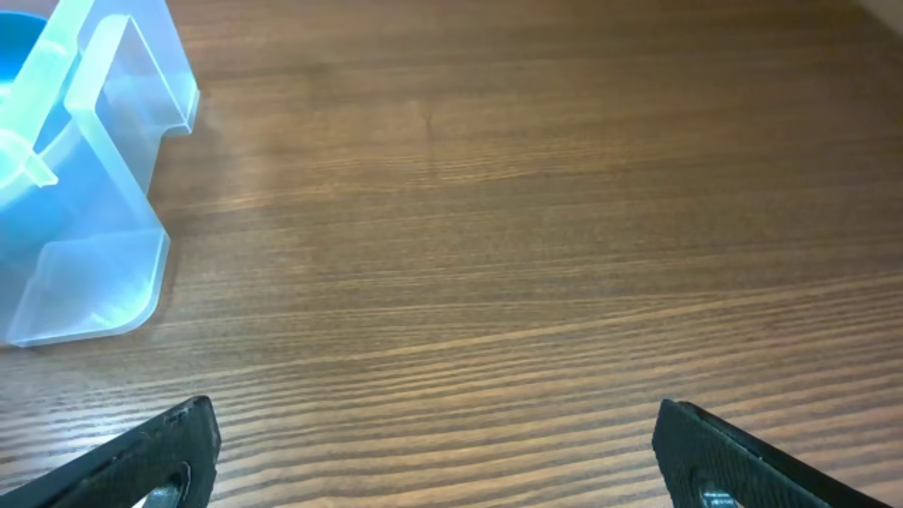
**Where's the container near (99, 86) relative to the claw, left or right?**
My answer: left.

**What is the remaining forward travel for the fingers to reach the container?**
That'd be 17.3 centimetres.

**Up-down offset from the TCP line to the container, per the wrist camera?**
The container is 5.2 centimetres up.

